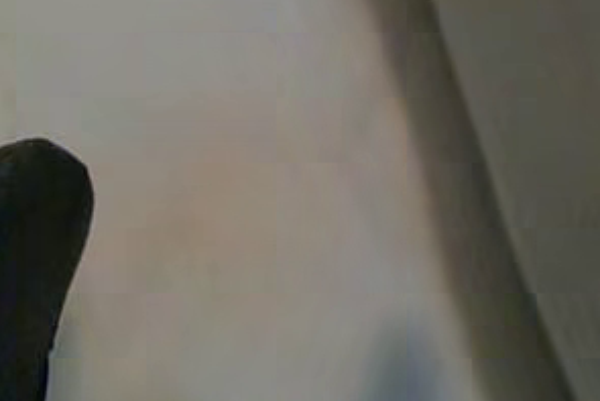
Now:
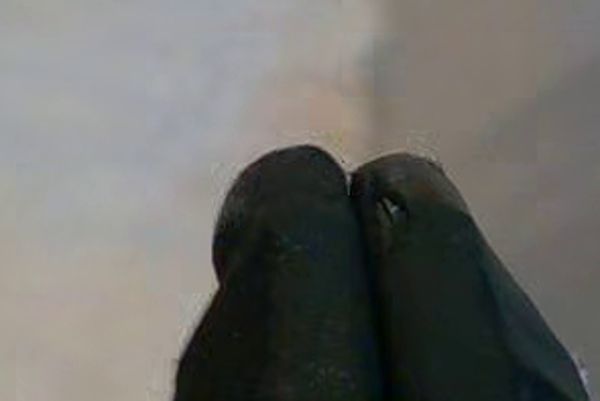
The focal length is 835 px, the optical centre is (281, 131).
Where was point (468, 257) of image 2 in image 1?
on the gripper
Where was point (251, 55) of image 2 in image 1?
out of view
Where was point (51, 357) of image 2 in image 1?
out of view
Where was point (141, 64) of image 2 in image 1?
out of view
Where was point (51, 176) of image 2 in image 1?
out of view
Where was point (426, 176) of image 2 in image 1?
on the gripper
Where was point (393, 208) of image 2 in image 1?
on the gripper
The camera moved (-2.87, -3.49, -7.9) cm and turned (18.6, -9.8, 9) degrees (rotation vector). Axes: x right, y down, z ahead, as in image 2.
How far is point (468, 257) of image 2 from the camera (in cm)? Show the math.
Same point in image 1: it moves with the camera, so can't triangulate
Depth: about 7.2 cm
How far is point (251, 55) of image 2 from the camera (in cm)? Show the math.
Same point in image 1: out of view, so can't triangulate
Depth: about 45.3 cm
